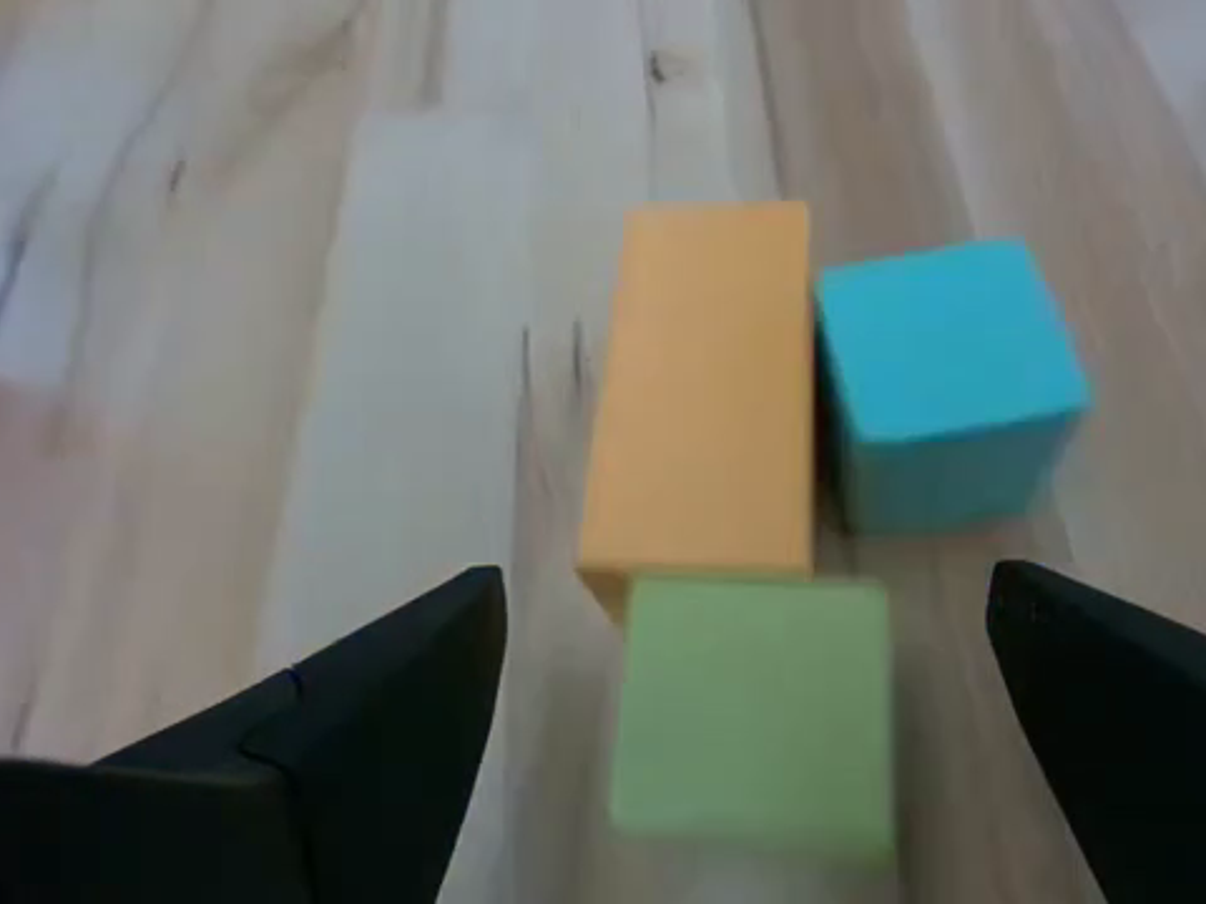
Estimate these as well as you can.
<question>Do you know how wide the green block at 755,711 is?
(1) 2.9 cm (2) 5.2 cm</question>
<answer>1</answer>
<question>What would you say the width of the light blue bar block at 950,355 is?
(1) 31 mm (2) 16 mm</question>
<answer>1</answer>
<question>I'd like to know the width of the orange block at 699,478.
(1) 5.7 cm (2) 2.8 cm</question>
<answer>2</answer>
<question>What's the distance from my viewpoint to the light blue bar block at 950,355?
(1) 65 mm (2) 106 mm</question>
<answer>2</answer>
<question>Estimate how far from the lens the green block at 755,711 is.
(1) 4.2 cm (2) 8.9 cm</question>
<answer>2</answer>
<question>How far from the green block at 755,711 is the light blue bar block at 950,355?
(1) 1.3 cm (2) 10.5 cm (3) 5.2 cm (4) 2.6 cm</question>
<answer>3</answer>
